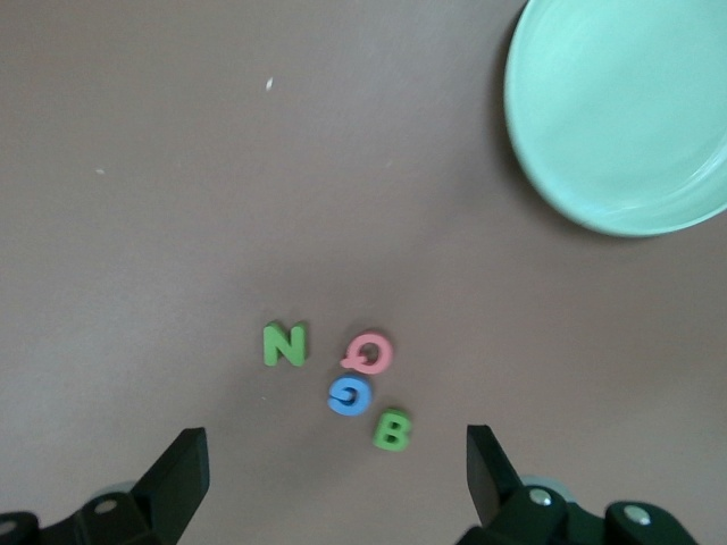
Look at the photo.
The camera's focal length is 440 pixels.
Prompt: If this photo were rotated 180 degrees, which side would the mint green plate seen at x=617, y=82 be on, left or right?
Response: left

Prompt: The mint green plate seen at x=617, y=82 never gets reached by a sideways scan starting at the image centre if the scan goes which way, left or right?
Response: left

Prompt: If the gripper needs to reach the green letter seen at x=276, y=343, does it go right or left from the camera's viewpoint?
Response: left

